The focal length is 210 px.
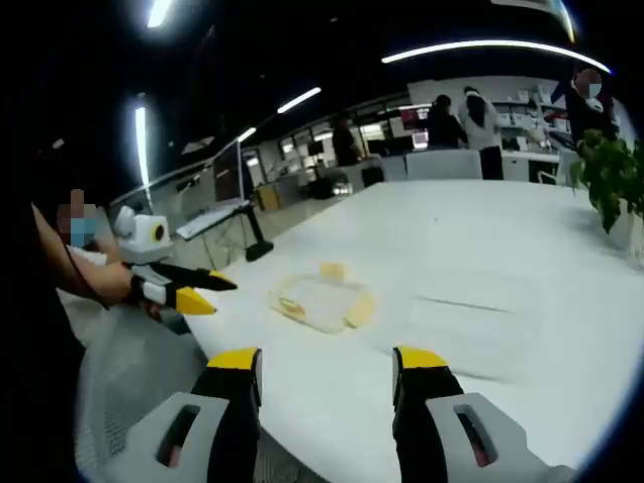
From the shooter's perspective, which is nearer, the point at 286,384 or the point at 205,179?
the point at 286,384

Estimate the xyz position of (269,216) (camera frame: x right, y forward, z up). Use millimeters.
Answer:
(-1162, 4628, 551)

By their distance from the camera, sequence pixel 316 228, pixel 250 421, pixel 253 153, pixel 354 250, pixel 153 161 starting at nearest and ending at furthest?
pixel 250 421 → pixel 354 250 → pixel 316 228 → pixel 153 161 → pixel 253 153

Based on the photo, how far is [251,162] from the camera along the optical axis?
5.118m

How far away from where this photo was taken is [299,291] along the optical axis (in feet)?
1.306

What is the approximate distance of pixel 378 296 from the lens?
32.5cm

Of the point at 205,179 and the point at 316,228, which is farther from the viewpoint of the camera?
the point at 205,179

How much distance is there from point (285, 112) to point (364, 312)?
590.2 cm

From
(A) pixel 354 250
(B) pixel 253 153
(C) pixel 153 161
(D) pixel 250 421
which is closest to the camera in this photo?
(D) pixel 250 421

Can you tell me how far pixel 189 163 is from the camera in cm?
446.1

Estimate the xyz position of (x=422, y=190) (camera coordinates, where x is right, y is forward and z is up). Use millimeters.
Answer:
(441, 857, 229)

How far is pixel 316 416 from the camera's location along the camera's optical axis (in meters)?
0.167

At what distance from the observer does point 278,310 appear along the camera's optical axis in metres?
0.357

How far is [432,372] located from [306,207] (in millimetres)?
4456

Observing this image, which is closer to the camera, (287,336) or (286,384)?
(286,384)

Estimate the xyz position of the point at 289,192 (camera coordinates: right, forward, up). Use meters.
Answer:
(-0.761, 4.921, 1.156)

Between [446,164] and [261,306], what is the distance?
1.118 m

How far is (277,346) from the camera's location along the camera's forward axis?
27.9 cm

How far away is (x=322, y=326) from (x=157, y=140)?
512.9cm

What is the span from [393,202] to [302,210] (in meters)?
3.640

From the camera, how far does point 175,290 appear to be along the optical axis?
0.202 m

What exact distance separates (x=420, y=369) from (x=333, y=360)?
0.619 feet

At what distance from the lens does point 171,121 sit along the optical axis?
293.5 cm
